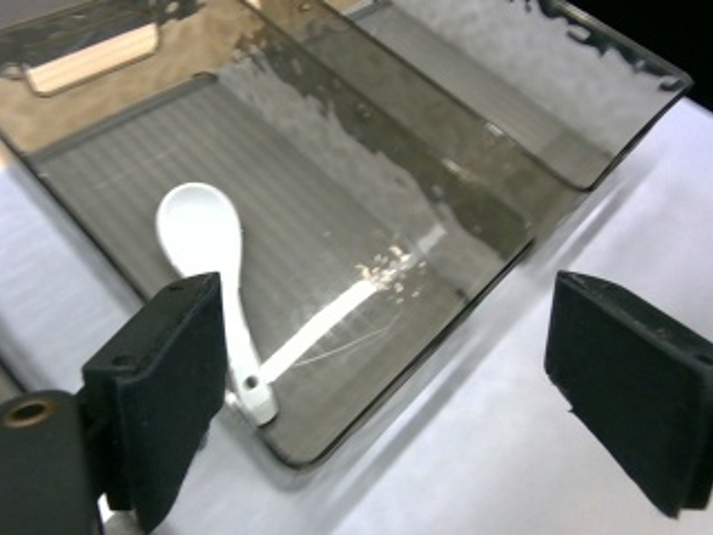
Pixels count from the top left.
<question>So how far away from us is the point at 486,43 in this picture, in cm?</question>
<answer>I'd estimate 39.5 cm.</answer>
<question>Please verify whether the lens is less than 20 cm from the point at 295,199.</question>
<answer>Nope</answer>
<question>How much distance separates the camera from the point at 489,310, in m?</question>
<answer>Looks like 0.289 m.</answer>
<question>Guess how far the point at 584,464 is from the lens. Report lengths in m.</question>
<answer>It's about 0.251 m away.</answer>
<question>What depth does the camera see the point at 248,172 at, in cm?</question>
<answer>Close to 31.1 cm.</answer>
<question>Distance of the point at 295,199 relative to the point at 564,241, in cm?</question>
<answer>That's roughly 18.2 cm.</answer>
